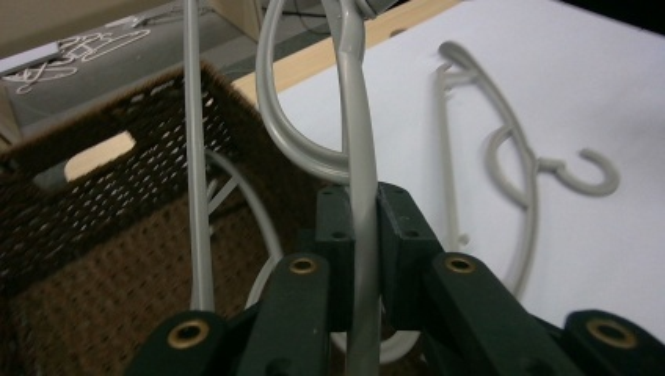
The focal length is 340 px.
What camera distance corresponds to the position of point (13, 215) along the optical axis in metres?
0.273

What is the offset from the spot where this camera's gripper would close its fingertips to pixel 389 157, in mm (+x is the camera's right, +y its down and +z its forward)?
(56, -43, 277)

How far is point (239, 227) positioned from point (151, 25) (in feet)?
7.019

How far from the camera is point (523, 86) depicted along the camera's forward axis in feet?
1.508

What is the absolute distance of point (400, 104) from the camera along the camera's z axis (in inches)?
17.57

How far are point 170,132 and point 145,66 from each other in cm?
169.8

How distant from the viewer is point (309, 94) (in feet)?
1.523

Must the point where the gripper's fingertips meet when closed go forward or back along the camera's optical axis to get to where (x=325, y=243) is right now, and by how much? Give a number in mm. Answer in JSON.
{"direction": "back", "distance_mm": 37}

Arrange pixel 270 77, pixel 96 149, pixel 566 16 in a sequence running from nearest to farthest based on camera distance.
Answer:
pixel 270 77
pixel 96 149
pixel 566 16

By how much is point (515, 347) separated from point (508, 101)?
18.31 inches

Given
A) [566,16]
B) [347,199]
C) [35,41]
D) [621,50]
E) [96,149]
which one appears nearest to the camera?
[347,199]

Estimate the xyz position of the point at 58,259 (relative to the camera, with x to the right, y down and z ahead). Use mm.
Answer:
(-255, 66, 314)

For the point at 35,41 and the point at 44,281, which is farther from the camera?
the point at 35,41

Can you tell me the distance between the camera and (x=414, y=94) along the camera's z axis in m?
0.457

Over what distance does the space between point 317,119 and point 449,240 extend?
21.8 centimetres

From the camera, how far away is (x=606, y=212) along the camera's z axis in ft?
1.108

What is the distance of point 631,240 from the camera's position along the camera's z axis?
31.9 centimetres

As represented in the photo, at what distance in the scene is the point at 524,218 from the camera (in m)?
0.337

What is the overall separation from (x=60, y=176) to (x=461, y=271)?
343mm

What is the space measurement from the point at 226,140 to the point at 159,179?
0.079 m

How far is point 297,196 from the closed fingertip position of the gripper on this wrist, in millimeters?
192

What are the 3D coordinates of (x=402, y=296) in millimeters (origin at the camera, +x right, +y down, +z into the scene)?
(15, 24, 76)

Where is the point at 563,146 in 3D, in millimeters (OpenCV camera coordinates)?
(269, -48, 393)

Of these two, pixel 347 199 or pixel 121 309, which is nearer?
pixel 347 199

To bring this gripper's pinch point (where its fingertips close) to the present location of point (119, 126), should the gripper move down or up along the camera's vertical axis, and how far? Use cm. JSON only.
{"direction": "up", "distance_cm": 6.1}

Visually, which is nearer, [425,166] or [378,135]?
[425,166]

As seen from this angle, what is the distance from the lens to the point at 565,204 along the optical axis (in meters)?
0.345
